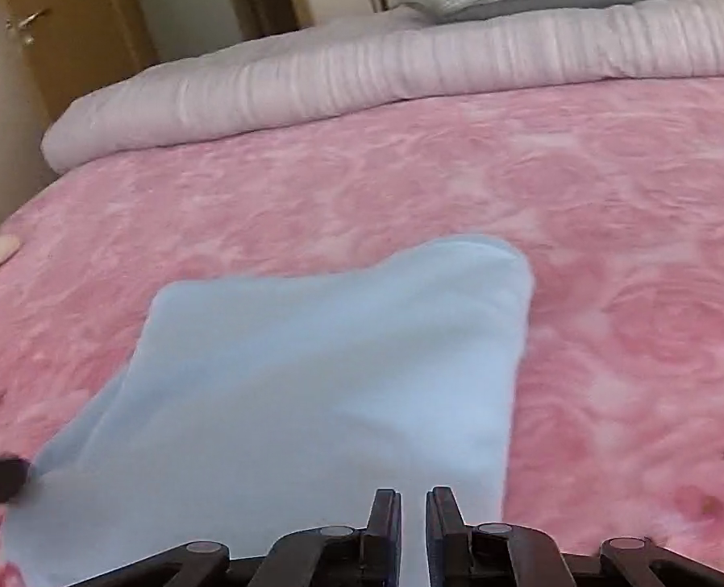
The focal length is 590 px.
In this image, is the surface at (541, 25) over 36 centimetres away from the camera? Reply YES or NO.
YES
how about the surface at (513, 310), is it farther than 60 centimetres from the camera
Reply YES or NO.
NO
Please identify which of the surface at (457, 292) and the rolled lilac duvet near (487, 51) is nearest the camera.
the surface at (457, 292)
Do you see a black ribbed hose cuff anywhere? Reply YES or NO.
NO
